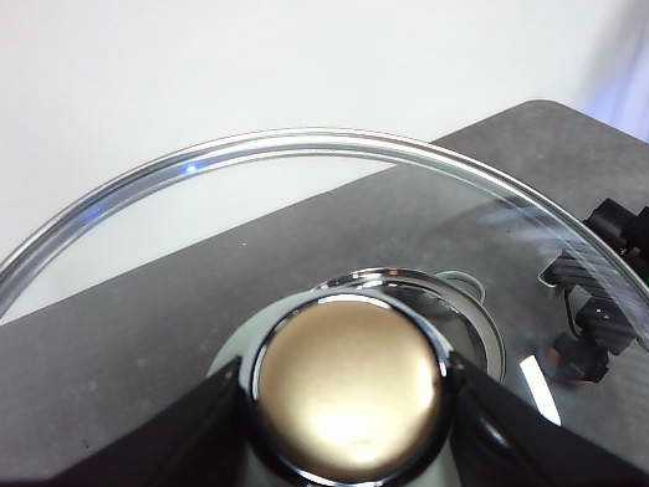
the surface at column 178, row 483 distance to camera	9 centimetres
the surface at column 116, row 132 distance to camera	75 centimetres
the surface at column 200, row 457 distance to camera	9 centimetres
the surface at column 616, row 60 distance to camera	130 centimetres
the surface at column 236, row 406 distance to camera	11 centimetres
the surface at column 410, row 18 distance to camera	92 centimetres
